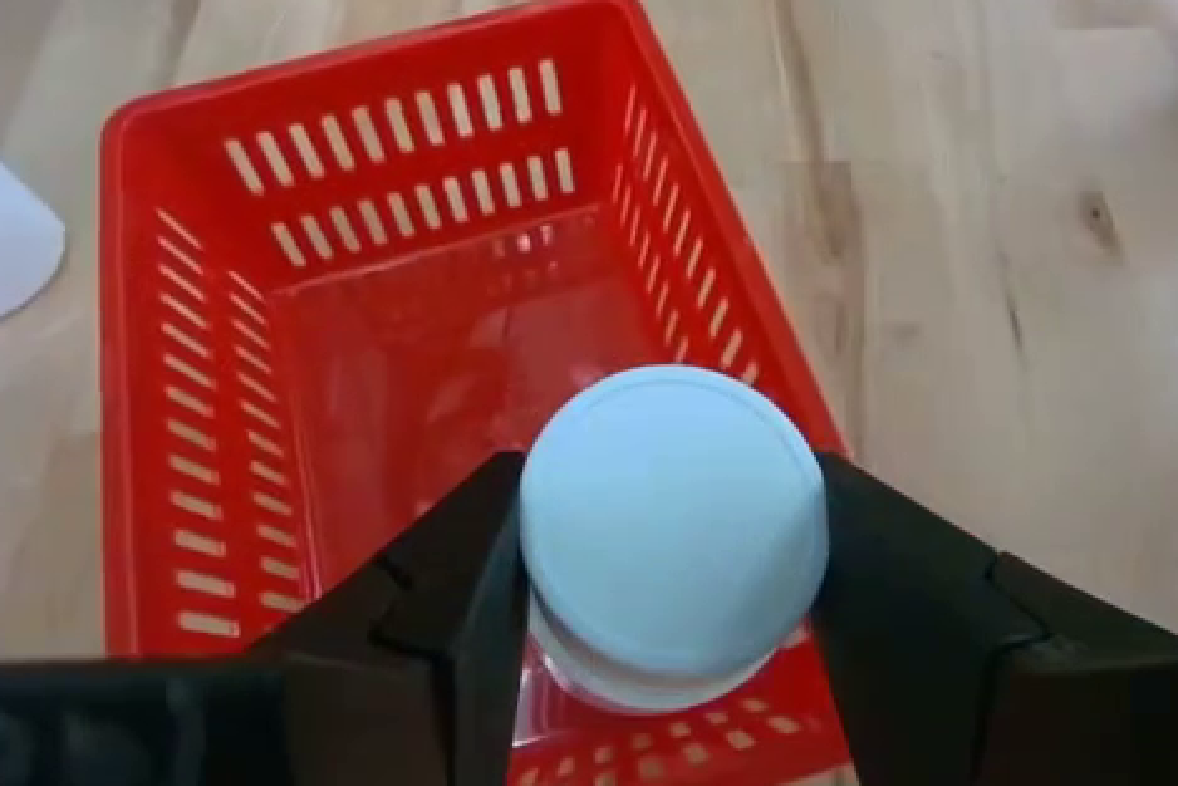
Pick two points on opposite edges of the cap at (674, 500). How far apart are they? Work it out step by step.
True size ~ 3.5 cm
Edges: (674, 367), (674, 676)
Apparent size = 676 - 367 = 309 px
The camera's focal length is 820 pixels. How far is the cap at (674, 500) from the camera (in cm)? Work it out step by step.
Depth = focal length * true size / apparent size = 820 * 3.5 / 309 = 9.3 cm
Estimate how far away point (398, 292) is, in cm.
20.7
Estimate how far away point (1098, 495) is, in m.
0.178
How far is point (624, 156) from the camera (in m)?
0.189
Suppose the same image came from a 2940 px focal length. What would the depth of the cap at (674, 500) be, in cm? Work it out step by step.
Depth = focal length * true size / apparent size = 2940 * 3.5 / 309 = 33.3 cm
